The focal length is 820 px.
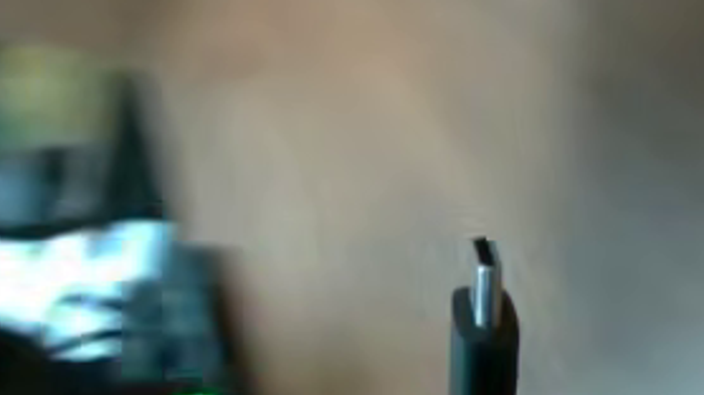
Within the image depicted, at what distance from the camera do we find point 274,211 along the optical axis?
0.489 m

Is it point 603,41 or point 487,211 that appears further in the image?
point 487,211

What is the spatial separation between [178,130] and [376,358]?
449mm

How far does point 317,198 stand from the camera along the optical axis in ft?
1.402

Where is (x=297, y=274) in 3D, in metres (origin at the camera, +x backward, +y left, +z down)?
(-0.445, 0.027, 0.041)

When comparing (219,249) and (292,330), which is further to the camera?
(219,249)

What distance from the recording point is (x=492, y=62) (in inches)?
11.29

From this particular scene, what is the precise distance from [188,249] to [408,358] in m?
0.316

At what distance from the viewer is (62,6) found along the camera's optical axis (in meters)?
0.885

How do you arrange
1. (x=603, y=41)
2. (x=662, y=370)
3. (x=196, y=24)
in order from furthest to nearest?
(x=196, y=24) > (x=603, y=41) > (x=662, y=370)

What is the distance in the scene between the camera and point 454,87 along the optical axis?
12.20 inches

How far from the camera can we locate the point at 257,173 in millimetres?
527

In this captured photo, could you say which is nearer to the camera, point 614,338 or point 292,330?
point 614,338

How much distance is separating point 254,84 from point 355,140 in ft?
0.587

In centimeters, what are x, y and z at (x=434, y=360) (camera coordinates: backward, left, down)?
(-30.5, -3.1, 6.1)

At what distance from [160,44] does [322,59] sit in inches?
18.18

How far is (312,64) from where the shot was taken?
453 mm

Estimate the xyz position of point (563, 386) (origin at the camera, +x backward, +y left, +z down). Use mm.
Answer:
(-235, -62, 56)

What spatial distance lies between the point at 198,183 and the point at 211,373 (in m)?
0.207

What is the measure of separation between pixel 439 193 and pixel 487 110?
0.042 meters

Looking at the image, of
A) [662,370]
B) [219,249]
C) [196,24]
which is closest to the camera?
[662,370]

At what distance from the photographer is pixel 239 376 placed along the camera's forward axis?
0.501 metres

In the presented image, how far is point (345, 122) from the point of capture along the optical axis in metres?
0.404
